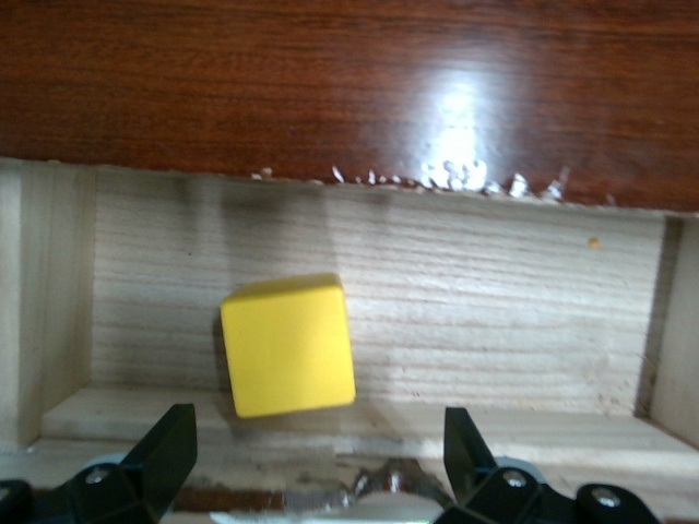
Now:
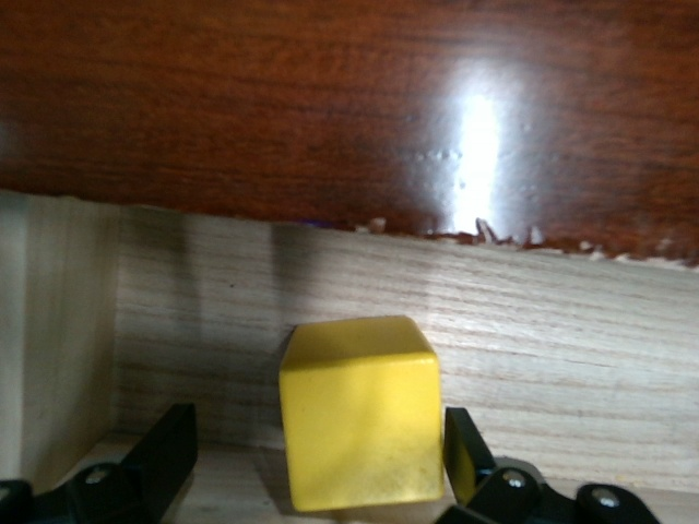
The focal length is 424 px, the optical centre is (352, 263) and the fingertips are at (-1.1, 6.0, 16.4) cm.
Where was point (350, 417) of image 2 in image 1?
[277, 340]
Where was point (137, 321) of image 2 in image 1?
[112, 286]
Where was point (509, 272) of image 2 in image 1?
[417, 233]
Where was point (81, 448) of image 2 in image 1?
[68, 388]
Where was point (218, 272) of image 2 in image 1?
[178, 242]
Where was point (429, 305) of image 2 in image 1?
[353, 263]
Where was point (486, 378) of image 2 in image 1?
[404, 323]
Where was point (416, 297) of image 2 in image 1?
[342, 257]
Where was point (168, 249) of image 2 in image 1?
[136, 225]
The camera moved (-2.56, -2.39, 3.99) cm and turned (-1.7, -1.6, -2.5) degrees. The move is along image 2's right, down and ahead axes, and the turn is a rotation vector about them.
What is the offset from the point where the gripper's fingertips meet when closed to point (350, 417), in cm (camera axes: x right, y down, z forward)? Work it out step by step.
In image 1: (277, 340)
Lens distortion: small
Corrected for the turn = (277, 340) rotated by (1.7, 1.6, 2.5) degrees = (287, 324)
Parallax in y = 324 − 417 = -93 px
Pixels from centre = 324 − 263 = 61 px
Depth = (focal length × move down − pixels from centre × move ahead) ÷ parallax = (424 × (-2.39) − 61 × 3.99) ÷ (-93) = (-1013.36 − 243.39) ÷ (-93) = -1256.75 ÷ (-93) = 13.5 cm
Right of the camera = (x − centre x) × depth ÷ focal length = (350 − 352) × 13.5 ÷ 424 = -0.1 cm
Down from the camera = (y − centre y) × depth ÷ focal length = (417 − 263) × 13.5 ÷ 424 = 4.9 cm
Offset = (right, down, depth) − fingertips = (-0.1, 4.9, 13.5) − (-1.1, 6.0, 16.4) = (1.0, -1.1, -2.9) cm
Between the fingers? maybe
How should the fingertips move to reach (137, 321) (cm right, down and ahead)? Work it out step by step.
In image 1: (112, 286)
Lens distortion: small
Corrected for the turn = (112, 286) rotated by (1.7, 1.6, 2.5) degrees = (127, 263)
Parallax in y = 263 − 321 = -58 px
Pixels from centre = 263 − 263 = 0 px
Depth = (focal length × move down − pixels from centre × move ahead) ÷ parallax = (424 × (-2.39) − 0 × 3.99) ÷ (-58) = (-1013.36 − 0) ÷ (-58) = -1013.36 ÷ (-58) = 17.5 cm
Right of the camera = (x − centre x) × depth ÷ focal length = (137 − 352) × 17.5 ÷ 424 = -8.9 cm
Down from the camera = (y − centre y) × depth ÷ focal length = (321 − 263) × 17.5 ÷ 424 = 2.4 cm
Offset = (right, down, depth) − fingertips = (-8.9, 2.4, 17.5) − (-1.1, 6.0, 16.4) = (-7.8, -3.6, 1.1) cm
Between the fingers? no
